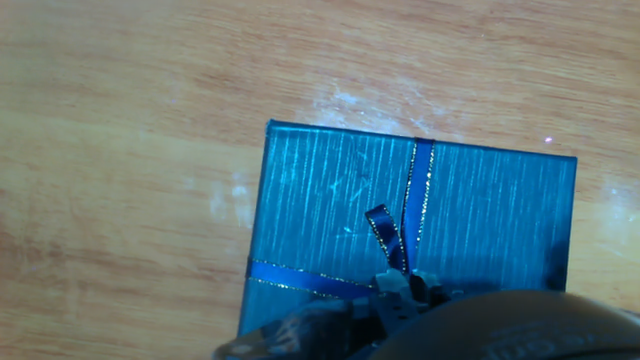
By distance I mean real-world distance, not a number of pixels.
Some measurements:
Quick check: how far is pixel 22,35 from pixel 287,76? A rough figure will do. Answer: Around 189mm.
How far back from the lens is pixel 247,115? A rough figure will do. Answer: 304mm from the camera.
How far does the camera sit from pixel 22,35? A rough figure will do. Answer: About 316mm.
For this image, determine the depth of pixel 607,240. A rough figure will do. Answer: Roughly 288mm.
